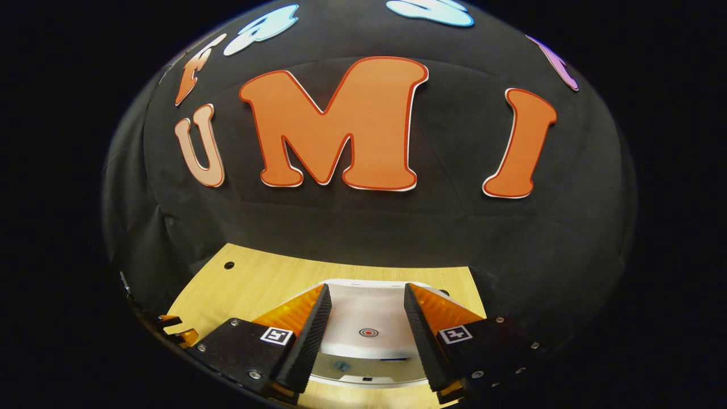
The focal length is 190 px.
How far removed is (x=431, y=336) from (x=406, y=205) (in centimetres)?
32.5

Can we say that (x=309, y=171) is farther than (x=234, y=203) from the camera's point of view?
No

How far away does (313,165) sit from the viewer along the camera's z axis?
330 millimetres

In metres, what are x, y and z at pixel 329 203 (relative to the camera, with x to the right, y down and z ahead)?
(-0.079, -0.016, 0.399)

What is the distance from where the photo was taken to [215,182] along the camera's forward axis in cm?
40.0

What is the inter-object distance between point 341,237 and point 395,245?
0.491ft

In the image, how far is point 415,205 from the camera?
0.374 m

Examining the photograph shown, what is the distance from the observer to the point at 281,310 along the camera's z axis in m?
0.093

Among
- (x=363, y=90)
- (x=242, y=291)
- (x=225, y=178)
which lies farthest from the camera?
(x=242, y=291)

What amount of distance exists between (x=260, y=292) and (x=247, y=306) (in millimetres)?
82

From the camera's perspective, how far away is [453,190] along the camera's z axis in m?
0.336

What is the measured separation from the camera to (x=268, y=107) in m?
0.250

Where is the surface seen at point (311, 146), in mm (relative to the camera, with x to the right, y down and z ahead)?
(-96, -130, 301)

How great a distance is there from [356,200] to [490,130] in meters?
0.315

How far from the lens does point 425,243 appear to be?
0.467m

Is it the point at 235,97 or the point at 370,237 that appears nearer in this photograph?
the point at 235,97

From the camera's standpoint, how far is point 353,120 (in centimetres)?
26.3

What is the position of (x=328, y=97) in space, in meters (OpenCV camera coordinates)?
(-0.059, -0.206, 0.240)

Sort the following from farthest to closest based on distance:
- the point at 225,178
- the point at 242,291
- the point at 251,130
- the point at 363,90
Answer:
the point at 242,291, the point at 225,178, the point at 251,130, the point at 363,90

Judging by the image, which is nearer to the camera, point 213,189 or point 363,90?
point 363,90

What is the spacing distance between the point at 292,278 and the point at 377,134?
58.1 cm

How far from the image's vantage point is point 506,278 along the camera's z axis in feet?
1.626

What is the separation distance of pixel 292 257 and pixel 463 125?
72.7 centimetres
